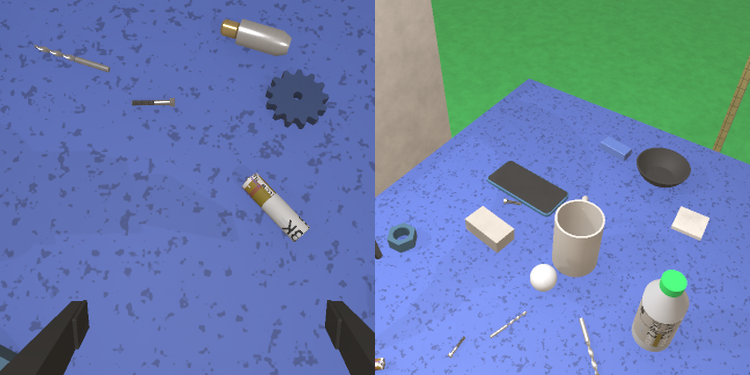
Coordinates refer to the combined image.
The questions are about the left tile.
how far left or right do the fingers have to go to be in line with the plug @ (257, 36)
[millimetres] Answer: 37 mm to the right
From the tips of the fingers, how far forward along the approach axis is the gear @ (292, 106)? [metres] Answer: 0.126 m
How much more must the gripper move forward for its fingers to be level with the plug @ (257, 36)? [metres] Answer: 0.147 m
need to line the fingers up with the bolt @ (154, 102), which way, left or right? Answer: left
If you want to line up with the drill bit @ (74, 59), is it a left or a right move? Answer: left
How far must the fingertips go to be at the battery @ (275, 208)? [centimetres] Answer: 9.5 cm
